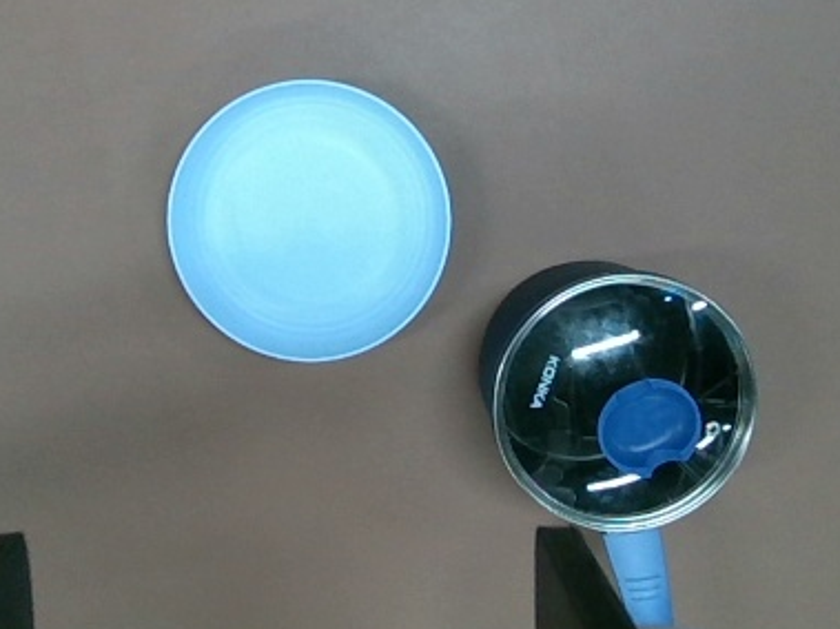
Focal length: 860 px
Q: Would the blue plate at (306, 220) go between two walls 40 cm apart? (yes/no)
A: yes
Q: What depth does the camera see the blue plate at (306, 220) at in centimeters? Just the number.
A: 62.6
